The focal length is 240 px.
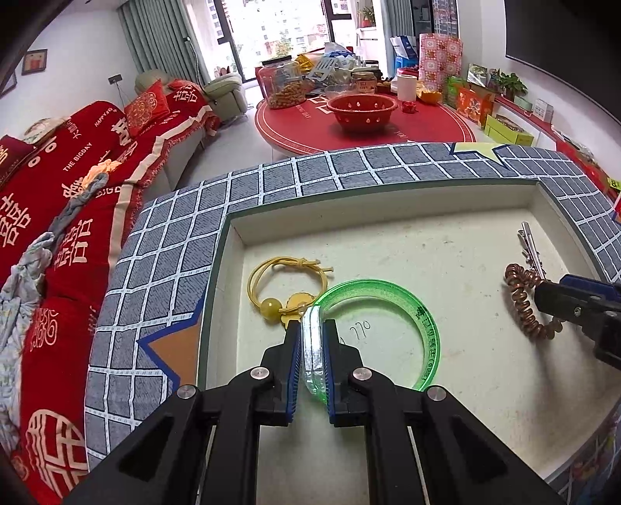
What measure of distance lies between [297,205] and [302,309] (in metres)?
0.073

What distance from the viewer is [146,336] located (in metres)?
0.158

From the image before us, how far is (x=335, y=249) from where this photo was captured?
0.172 meters

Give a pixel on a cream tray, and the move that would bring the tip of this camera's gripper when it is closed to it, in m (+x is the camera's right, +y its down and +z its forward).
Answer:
(388, 241), offset (0.055, -0.053, 0.038)

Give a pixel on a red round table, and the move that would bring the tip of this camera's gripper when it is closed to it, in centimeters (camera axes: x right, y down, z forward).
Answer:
[427,127], offset (31.5, -41.8, 39.8)

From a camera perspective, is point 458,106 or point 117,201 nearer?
point 117,201

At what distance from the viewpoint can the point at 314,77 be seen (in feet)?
2.662

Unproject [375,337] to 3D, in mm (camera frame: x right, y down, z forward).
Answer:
(36, 41, 130)

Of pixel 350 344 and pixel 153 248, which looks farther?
pixel 153 248

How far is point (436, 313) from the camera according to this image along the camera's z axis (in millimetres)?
131

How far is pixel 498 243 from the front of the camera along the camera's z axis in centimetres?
15.1

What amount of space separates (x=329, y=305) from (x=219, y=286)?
0.226ft

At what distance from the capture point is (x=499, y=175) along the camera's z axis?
205 millimetres

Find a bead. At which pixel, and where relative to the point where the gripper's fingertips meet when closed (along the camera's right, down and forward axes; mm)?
(271, 309), offset (-25, -8, 12)

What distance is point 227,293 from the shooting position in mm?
148

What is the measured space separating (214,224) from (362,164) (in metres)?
0.169

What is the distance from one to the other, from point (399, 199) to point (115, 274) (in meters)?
0.296

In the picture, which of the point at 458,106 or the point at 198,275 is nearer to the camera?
the point at 198,275

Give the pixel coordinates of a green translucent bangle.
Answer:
(427, 330)

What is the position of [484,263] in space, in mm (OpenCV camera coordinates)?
(126, -2, 143)

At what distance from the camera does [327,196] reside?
0.163 metres

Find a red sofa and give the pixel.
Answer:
(58, 187)
